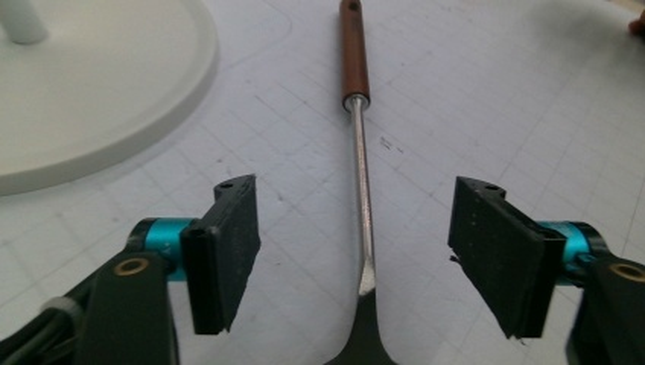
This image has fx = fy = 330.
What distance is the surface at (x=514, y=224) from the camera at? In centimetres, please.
~7.6cm
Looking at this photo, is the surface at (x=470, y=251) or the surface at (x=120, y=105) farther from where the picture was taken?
the surface at (x=120, y=105)
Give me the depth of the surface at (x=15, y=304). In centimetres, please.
~12.6cm
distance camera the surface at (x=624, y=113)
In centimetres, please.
~25.3cm
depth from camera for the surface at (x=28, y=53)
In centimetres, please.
~18.5cm
